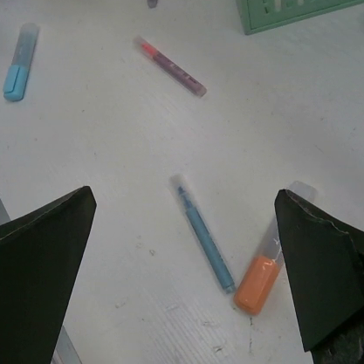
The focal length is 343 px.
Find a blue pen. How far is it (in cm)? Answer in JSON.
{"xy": [204, 233], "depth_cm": 30.8}
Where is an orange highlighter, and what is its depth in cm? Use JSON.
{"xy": [268, 264], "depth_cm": 28.0}
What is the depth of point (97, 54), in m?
0.430
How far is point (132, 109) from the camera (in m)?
0.385
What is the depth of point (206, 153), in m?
0.345
